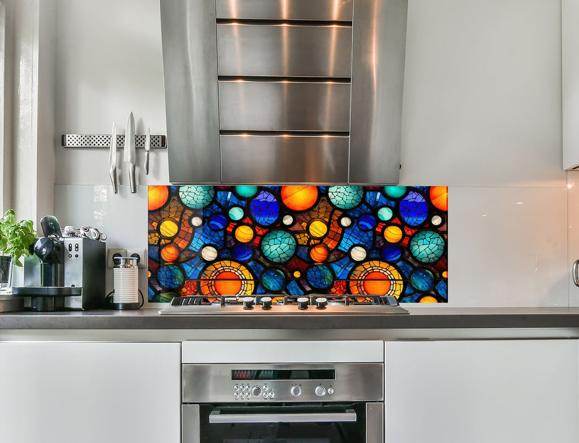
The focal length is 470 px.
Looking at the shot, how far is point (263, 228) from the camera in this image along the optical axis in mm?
2084

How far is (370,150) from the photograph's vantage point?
77.6 inches

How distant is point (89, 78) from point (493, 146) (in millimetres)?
1823

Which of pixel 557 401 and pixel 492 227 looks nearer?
pixel 557 401

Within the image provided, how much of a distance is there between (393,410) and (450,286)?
2.48 feet

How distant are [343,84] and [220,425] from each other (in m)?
1.35

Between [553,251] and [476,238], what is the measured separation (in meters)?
0.35

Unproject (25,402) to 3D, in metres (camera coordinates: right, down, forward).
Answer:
(-0.83, 0.57, 1.49)

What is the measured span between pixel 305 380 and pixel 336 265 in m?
0.68

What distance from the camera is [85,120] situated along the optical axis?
2082mm

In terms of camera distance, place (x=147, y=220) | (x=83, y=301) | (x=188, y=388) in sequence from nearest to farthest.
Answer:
(x=188, y=388)
(x=83, y=301)
(x=147, y=220)

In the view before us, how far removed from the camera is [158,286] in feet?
6.76

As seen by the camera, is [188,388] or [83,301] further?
[83,301]

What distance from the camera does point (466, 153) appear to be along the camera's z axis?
212cm

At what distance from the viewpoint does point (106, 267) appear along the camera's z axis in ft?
6.69

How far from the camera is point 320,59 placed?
1.90 meters

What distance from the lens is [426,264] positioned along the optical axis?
209 cm

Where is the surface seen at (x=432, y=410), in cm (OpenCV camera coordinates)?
(46, 61, 152)

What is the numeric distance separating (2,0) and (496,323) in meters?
2.27

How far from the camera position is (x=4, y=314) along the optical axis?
1534 mm

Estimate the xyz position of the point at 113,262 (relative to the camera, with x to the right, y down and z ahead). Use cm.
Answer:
(-76, 18, 204)

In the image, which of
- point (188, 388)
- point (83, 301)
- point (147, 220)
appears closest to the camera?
point (188, 388)

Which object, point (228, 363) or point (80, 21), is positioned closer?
point (228, 363)
